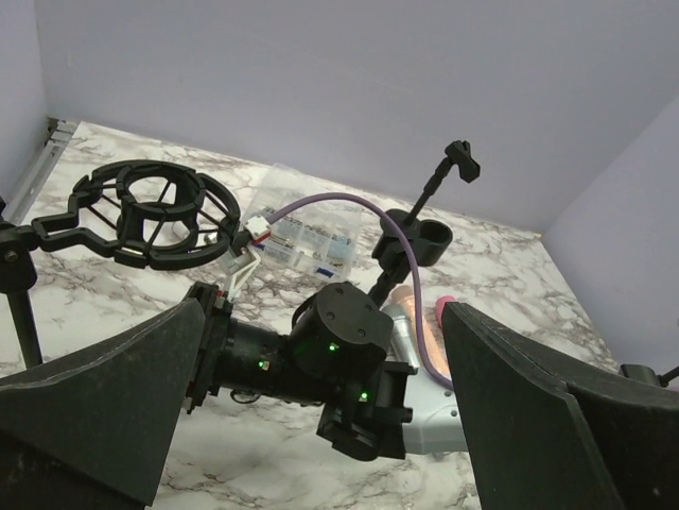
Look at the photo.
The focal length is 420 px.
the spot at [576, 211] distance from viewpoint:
107.8 centimetres
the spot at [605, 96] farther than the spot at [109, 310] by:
34.4 centimetres
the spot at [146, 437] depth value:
10.7 centimetres
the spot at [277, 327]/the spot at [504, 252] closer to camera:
the spot at [277, 327]
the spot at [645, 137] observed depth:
94.1 centimetres
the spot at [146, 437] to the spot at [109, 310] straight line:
48.8 centimetres
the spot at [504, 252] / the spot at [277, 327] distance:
64.7 centimetres
